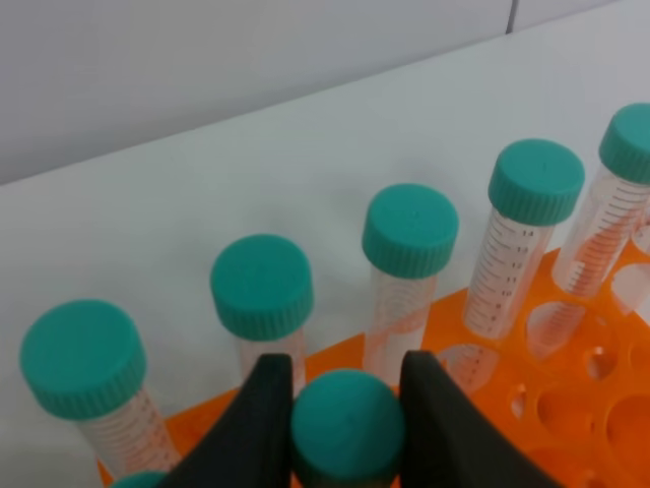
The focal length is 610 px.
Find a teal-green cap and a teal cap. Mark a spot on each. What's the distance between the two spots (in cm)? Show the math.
Teal-green cap: pixel (82, 351), depth ≈ 10.7 cm
Teal cap: pixel (260, 280), depth ≈ 11.7 cm
Difference in the image plane ≈ 3.2 cm
Depth difference = 11.7 - 10.7 = 1.0 cm
Straight-line distance = √(difference in the image plane² + depth difference²) = √(3.2² + 1.0²) = 3.4 cm
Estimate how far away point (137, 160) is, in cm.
30.3
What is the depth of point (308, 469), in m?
0.098
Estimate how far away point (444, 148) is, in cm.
31.5
